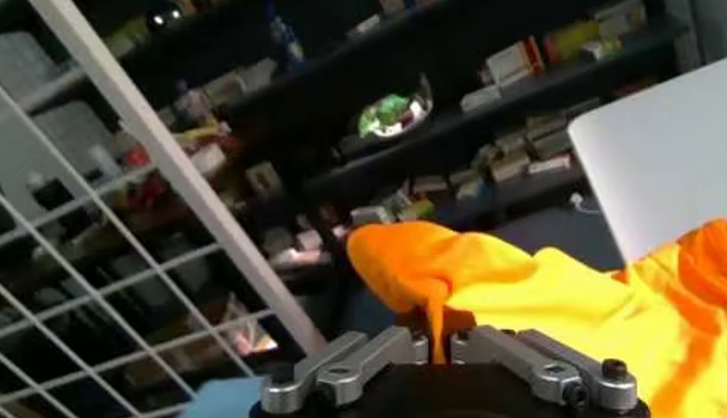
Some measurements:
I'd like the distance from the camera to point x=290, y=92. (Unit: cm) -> Roughly 194.1 centimeters.
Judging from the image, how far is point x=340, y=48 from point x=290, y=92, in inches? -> I get 15.0 inches.
